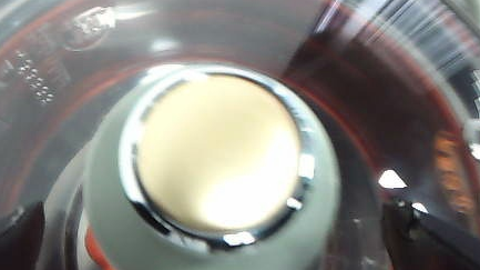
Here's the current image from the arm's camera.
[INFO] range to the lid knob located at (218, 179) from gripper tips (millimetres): 17
